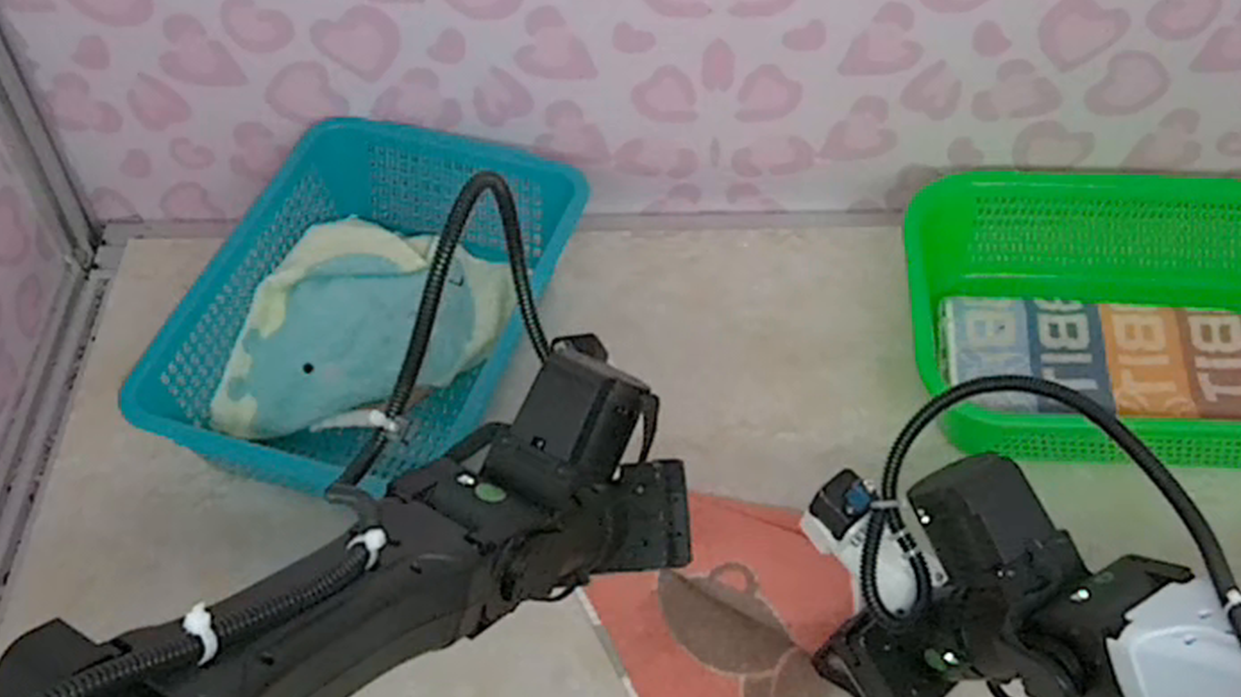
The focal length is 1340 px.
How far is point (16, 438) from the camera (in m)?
1.146
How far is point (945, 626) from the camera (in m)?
0.777
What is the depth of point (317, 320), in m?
1.095
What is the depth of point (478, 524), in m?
0.636
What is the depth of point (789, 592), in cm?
93.8
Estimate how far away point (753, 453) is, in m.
1.072
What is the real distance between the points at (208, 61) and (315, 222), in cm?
15.9
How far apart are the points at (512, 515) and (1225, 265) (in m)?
0.782
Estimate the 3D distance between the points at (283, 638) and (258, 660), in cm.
1.6
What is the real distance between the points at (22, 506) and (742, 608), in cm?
58.2
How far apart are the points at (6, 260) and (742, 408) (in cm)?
65.2
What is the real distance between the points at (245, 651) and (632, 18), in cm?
71.8
